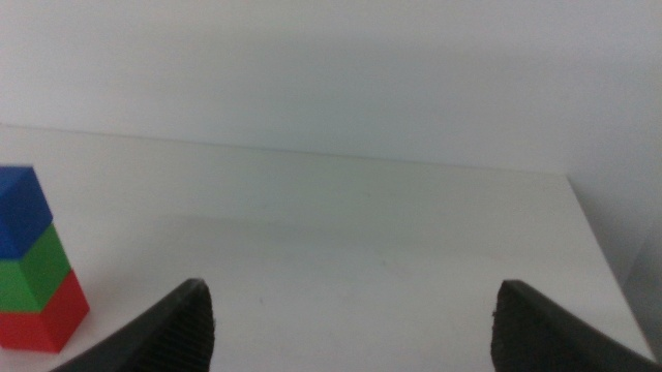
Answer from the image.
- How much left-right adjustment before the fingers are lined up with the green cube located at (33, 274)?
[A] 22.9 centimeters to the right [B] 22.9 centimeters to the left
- B
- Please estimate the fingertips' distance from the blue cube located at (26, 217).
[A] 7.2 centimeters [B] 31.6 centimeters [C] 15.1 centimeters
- B
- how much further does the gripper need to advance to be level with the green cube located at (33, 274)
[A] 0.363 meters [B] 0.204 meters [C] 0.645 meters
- B
